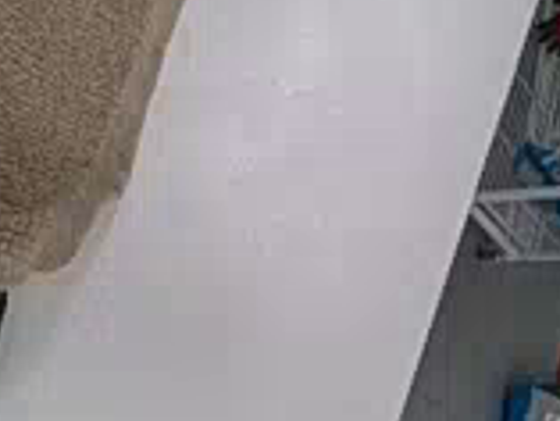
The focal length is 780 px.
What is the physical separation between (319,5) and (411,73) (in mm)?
56

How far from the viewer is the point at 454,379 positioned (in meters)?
1.714

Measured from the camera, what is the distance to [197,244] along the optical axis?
240 mm

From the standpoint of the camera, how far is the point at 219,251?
245mm

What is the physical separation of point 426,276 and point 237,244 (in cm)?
10.1

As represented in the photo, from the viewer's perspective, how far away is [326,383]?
275 millimetres

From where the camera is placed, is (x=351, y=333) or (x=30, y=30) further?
(x=351, y=333)

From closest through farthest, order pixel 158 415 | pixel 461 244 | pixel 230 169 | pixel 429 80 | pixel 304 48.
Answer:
pixel 158 415 < pixel 230 169 < pixel 304 48 < pixel 429 80 < pixel 461 244

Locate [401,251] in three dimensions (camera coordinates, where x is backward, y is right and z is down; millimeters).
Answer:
(-308, 48, 16)

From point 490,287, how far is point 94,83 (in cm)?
171.5

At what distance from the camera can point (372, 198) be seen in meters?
0.297

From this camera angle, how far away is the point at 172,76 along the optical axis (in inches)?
9.31

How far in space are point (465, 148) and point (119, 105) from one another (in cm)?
17.5

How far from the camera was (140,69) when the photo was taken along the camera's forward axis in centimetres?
22.5

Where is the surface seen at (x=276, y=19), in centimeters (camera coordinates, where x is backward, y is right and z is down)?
(-26.8, -0.1, -6.5)

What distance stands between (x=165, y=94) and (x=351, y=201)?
8.8 cm

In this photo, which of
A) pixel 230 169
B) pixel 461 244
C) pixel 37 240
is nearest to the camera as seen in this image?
pixel 37 240

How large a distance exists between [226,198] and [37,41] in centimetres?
7.6

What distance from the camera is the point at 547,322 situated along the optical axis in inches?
79.05

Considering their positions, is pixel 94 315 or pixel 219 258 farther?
pixel 219 258

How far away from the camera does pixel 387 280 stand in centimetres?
30.1

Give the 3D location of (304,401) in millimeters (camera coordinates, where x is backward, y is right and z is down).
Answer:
(-267, 9, 67)
